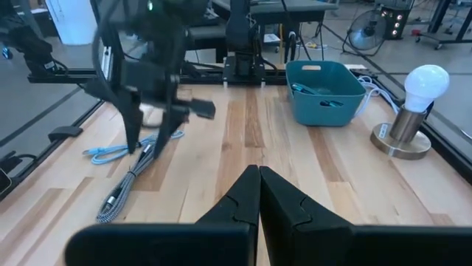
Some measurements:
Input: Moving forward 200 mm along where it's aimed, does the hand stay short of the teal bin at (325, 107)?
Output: yes
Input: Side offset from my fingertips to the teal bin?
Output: For the teal bin: 166 mm to the right.
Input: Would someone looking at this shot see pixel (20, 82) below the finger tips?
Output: No.
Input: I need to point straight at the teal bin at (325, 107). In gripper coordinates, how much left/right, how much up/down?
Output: The gripper should go 166 mm to the right and 62 mm down.
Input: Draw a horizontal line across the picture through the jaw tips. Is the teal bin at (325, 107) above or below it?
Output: The teal bin at (325, 107) appears above the jaw tips in the picture.
